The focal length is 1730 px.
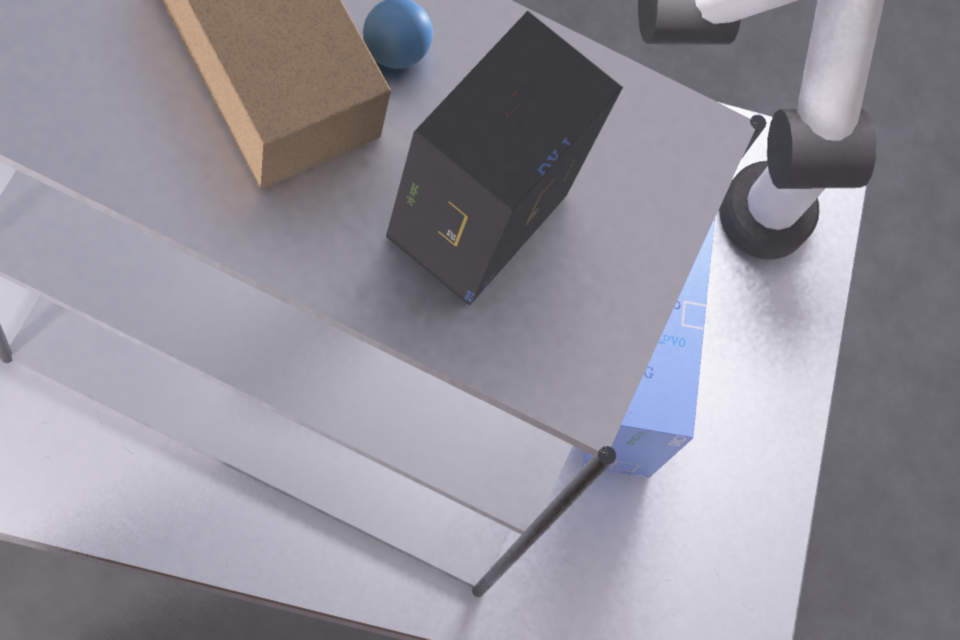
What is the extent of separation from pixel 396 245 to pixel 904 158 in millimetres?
1591

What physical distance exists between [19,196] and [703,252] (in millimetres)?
569

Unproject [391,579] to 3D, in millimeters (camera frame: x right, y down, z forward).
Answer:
(-77, 227, 1511)

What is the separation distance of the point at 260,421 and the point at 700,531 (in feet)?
1.341

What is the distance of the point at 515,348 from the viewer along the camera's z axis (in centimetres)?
102.8

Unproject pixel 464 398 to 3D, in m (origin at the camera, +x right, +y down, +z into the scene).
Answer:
(-0.012, 0.058, 1.285)

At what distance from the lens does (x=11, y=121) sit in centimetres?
102.5

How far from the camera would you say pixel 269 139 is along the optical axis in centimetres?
97.1

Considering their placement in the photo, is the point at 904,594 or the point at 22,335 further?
the point at 904,594

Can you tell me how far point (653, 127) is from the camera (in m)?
1.085

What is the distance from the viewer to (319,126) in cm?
98.7

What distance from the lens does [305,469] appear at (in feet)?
4.973

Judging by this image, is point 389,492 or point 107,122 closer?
point 107,122

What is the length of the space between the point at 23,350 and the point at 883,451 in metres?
1.262

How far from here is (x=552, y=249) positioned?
41.34 inches

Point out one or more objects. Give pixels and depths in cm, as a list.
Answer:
- ball [397, 33]: 103.4 cm

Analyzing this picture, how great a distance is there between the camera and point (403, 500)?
1.520 metres

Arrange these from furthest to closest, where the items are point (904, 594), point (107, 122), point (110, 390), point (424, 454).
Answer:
point (904, 594), point (110, 390), point (424, 454), point (107, 122)
